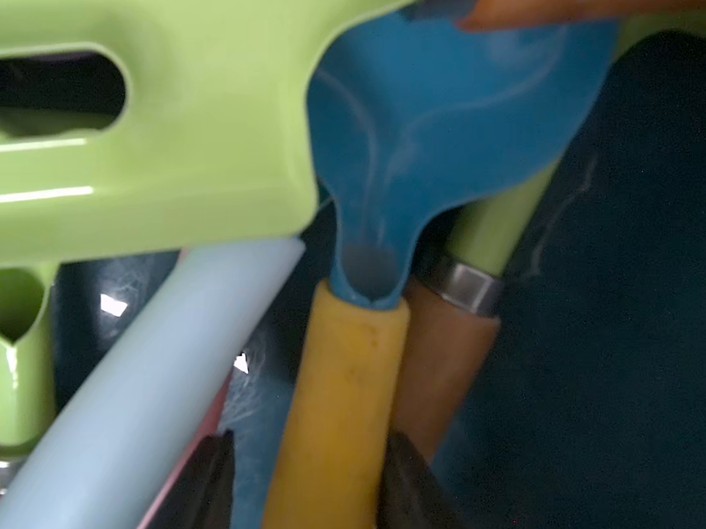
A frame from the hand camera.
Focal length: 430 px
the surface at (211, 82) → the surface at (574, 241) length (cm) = 9.4
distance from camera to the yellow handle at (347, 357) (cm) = 8.4
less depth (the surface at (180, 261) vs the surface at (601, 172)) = surface at (180, 261)
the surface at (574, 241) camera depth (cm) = 11.4
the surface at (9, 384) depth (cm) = 8.7
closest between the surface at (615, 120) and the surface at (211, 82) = surface at (211, 82)
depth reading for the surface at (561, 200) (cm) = 11.1
